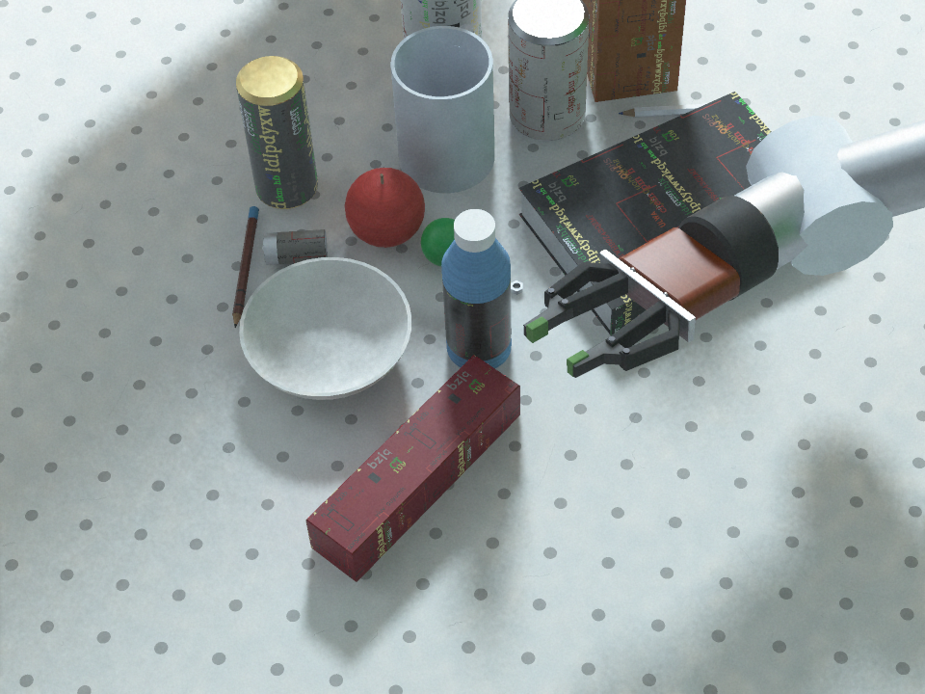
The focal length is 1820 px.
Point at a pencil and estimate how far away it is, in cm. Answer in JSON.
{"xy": [245, 264], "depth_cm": 148.2}
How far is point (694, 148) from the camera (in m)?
1.50
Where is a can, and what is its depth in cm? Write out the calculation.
Location: (277, 131)
Edges: (245, 138), (309, 126)
Size in pixels = √((309 − 245)² + (138 − 126)²) = 65 px
Real size ≈ 5.2 cm
Distance = focal length × real size / size in pixels = 1820 × 5.2 / 65 = 145.6 cm
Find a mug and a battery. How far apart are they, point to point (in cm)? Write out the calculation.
Mug: pixel (444, 126), depth ≈ 146.3 cm
Battery: pixel (294, 246), depth ≈ 147.1 cm
Difference in the image plane ≈ 15.5 cm
Depth difference = 147.1 − 146.3 = 0.8 cm
Distance = √(difference in the image plane² + depth difference²) = √(15.5² + 0.8²) = 15.5 cm
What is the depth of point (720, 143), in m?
1.51
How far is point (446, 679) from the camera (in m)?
1.27
